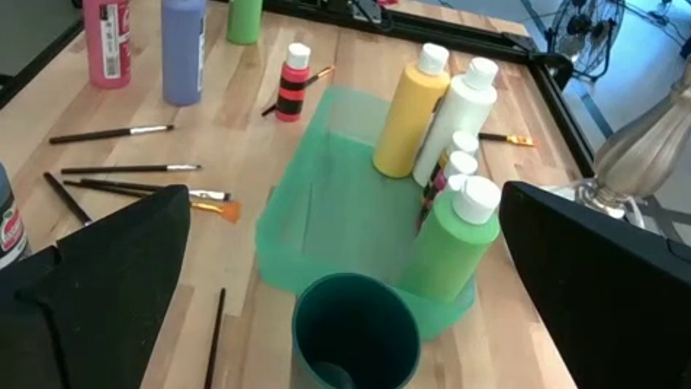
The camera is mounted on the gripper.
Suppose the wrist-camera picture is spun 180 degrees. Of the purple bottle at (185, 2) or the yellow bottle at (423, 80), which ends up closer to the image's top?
the yellow bottle
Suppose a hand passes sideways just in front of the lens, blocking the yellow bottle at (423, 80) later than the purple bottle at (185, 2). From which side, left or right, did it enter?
left
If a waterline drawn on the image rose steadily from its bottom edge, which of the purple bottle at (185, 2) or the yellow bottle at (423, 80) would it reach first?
the yellow bottle
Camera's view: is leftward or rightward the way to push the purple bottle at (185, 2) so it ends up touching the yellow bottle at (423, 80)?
rightward
